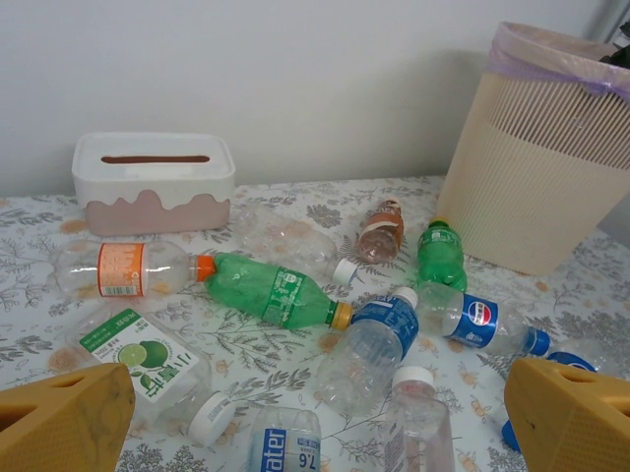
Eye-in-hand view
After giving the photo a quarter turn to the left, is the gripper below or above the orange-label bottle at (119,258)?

Above

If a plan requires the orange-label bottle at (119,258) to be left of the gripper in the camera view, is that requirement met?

Yes

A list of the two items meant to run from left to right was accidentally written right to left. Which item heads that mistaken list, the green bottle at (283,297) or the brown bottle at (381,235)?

The brown bottle

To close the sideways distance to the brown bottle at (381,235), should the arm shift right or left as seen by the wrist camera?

Right

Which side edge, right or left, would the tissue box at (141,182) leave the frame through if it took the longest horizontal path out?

Right

